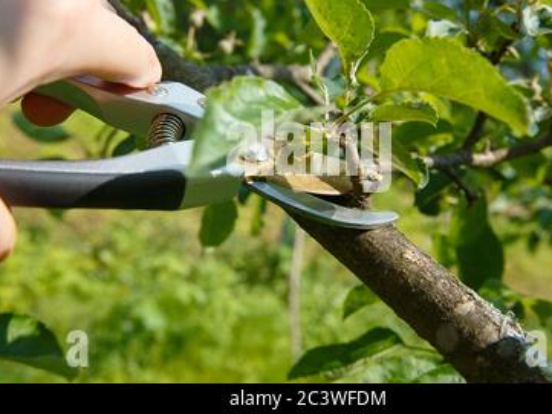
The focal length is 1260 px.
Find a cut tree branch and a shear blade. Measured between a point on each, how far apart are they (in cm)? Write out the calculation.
Cut tree branch: at (395, 268), depth ≈ 48.1 cm
Shear blade: at (321, 208), depth ≈ 49.3 cm
Offset across the image ≈ 3.6 cm
Depth offset = 49.3 − 48.1 = 1.2 cm
Total distance = √(offset across the image² + depth offset²) = √(3.6² + 1.2²) = 3.8 cm
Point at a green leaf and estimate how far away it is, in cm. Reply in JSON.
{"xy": [453, 78], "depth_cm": 44.0}
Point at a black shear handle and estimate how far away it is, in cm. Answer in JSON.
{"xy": [95, 181], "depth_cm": 46.1}
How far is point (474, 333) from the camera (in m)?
0.47
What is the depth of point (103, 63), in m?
0.47
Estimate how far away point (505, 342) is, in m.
0.47
